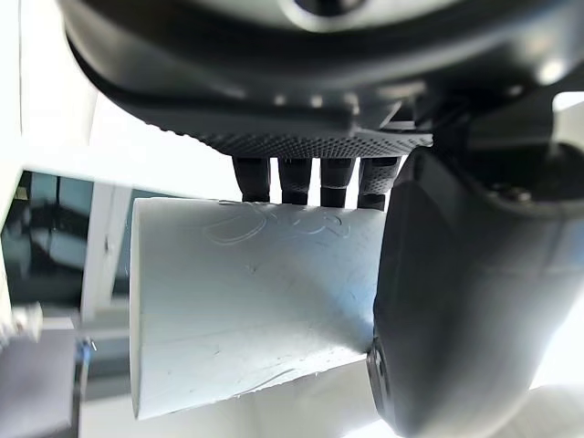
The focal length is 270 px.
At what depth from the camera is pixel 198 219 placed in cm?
8.1

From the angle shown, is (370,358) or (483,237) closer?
(483,237)

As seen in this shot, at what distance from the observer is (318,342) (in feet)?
0.288

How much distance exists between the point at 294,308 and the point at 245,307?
0.050ft

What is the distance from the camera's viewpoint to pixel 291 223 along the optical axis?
0.093 meters

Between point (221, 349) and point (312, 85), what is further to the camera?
point (221, 349)

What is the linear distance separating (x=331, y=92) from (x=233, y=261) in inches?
2.04

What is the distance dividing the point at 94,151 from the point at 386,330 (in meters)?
0.908

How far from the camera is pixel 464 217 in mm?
48

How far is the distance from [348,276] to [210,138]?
0.060 m

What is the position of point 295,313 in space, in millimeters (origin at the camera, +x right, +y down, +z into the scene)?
(-3, 25, 84)

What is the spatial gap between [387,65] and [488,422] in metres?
0.081

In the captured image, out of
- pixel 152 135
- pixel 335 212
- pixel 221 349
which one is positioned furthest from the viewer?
pixel 152 135

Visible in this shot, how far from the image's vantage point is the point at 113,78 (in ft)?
0.169

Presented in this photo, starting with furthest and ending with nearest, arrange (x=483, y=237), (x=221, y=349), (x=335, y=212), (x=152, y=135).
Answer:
(x=152, y=135), (x=335, y=212), (x=221, y=349), (x=483, y=237)

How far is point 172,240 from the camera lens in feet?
0.246

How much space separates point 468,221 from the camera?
4.7cm

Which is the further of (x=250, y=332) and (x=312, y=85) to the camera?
(x=250, y=332)

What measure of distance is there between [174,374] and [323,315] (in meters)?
0.045

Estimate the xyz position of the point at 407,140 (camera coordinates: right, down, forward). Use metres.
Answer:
(0.024, -0.022, 0.065)

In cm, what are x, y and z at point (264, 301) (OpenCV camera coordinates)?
(-1.2, 2.1, 8.0)

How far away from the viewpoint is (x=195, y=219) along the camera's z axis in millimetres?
80

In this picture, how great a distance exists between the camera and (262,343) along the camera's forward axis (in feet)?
0.261
